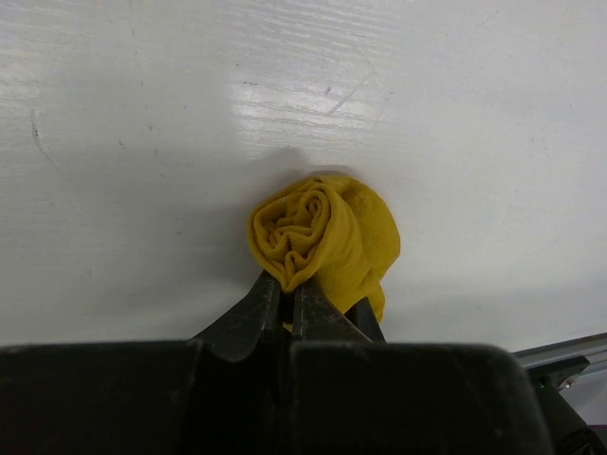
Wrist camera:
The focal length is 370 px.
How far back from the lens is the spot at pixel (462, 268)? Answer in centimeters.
23.0 cm
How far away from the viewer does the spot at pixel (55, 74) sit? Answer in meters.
0.100 m
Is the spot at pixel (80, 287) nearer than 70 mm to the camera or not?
No
